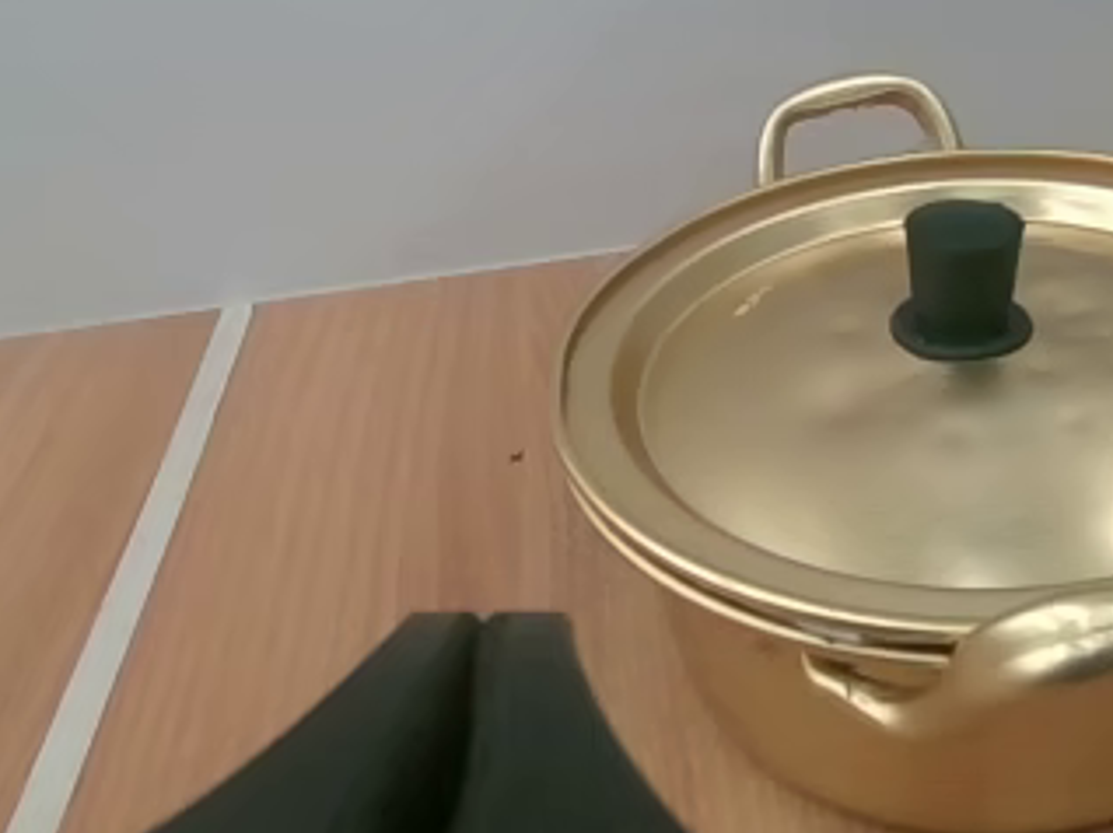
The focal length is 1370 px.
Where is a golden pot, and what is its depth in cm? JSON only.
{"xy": [999, 453], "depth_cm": 24.3}
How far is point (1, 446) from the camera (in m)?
0.433
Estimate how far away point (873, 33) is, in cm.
44.9
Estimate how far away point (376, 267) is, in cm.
49.0
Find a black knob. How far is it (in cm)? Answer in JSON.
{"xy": [960, 316], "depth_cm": 26.1}
